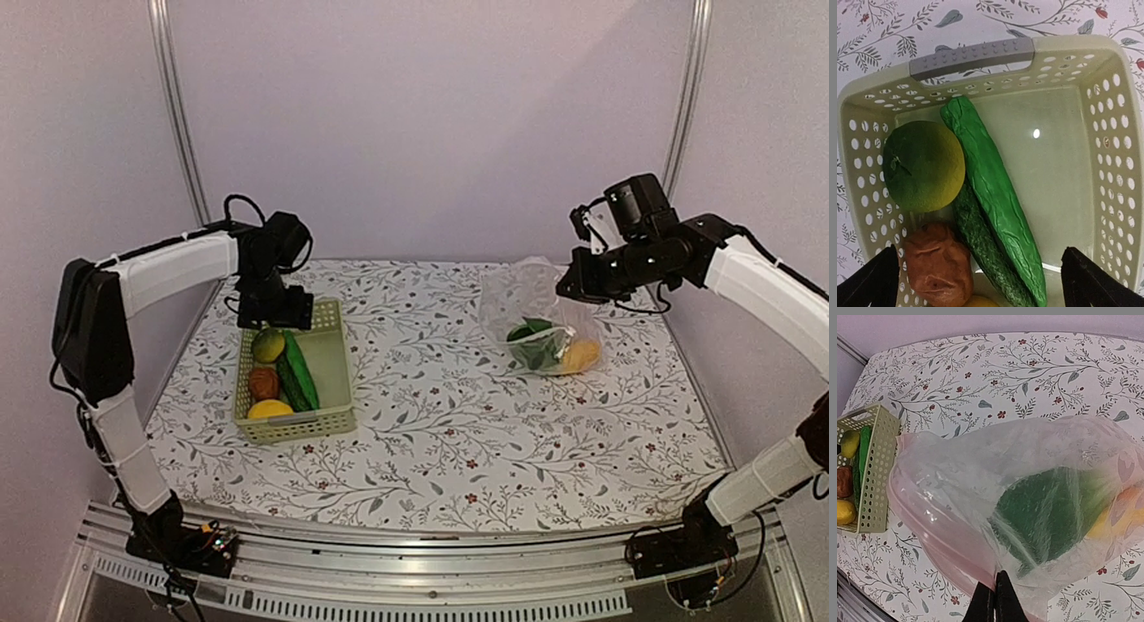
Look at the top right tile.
Break down the path from the hand to the pale green basket seen at (972, 58) into its three gripper-frame parts. Answer in a sentence.
=> In gripper coordinates, the offset from the fingertips to the pale green basket seen at (972, 58) is 0.5 cm to the left, 8.5 cm up and 7.3 cm forward.
Could you tell me how far to the left or right the long green cucumber seen at (991, 185) is from the fingers? Answer in a sentence.
=> Centering the tool tip on the long green cucumber seen at (991, 185) calls for a sideways translation of 0.9 cm to the right.
How far forward until the jaws are level with the long green cucumber seen at (991, 185)? Answer in a sentence.
=> The remaining forward travel before the fingers are even with the long green cucumber seen at (991, 185) is 8.7 cm.
Give the lateral move that would center the gripper on the green-yellow lemon seen at (924, 166). Answer in a sentence.
=> Compared with the fingertips, the green-yellow lemon seen at (924, 166) sits off to the side by 3.7 cm to the left.
Ignoring left-right and up-down, how far ahead of the fingers along the tool axis is the green-yellow lemon seen at (924, 166)? Answer in a sentence.
=> Along the gripper's pointing direction, the green-yellow lemon seen at (924, 166) lies ahead of the fingertips by 6.1 cm.
